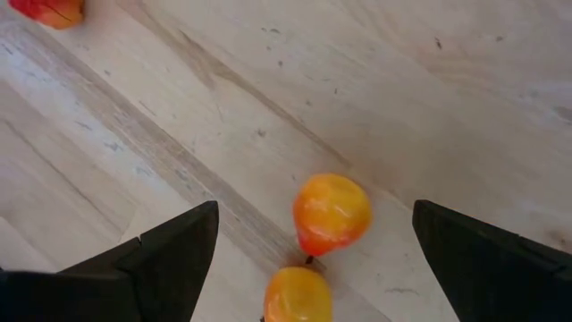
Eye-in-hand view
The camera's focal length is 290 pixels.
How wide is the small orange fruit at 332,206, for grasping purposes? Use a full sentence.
The small orange fruit at 332,206 has a width of 30 mm.

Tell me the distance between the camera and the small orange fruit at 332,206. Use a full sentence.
The small orange fruit at 332,206 lies at roughly 106 mm from the camera.

